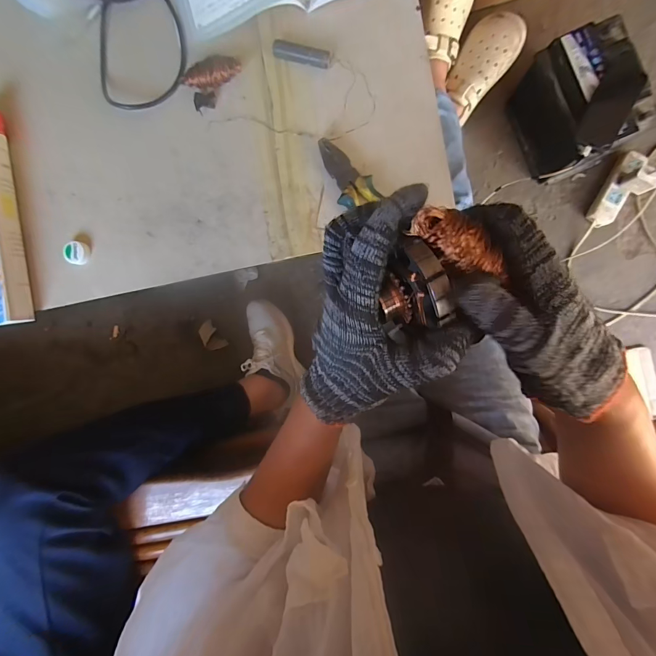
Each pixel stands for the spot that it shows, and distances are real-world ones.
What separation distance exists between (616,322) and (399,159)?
29.78 inches

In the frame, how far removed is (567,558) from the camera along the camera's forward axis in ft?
0.728

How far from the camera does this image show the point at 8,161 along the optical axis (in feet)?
1.582

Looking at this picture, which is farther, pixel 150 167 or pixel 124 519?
pixel 124 519

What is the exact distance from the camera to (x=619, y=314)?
2.749 feet

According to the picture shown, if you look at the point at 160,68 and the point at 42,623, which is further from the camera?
the point at 42,623

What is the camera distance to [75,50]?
475 mm

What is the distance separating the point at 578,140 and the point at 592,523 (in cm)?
72.9

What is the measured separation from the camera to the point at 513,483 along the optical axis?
304 mm

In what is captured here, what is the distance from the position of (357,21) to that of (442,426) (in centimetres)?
52.0

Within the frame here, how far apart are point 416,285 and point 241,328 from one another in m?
0.776

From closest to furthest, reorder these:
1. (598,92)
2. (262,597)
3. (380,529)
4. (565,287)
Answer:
(565,287) < (262,597) < (380,529) < (598,92)

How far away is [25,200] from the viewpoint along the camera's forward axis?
489mm

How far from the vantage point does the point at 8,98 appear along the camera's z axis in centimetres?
49.1

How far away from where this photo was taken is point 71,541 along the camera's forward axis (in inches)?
21.48

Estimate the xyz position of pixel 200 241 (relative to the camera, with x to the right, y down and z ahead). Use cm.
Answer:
(-17.8, -12.1, 48.3)

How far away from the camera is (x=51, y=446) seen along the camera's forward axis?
1.643 feet

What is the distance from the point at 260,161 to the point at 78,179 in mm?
260

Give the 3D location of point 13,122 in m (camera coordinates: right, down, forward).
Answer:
(-0.444, -0.291, 0.489)

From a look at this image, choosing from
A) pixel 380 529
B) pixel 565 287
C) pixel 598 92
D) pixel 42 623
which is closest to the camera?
pixel 565 287

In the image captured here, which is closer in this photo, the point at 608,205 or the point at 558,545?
the point at 558,545

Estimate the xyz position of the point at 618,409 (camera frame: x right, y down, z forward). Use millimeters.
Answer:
(176, 49, 210)

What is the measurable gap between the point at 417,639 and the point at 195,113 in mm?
624
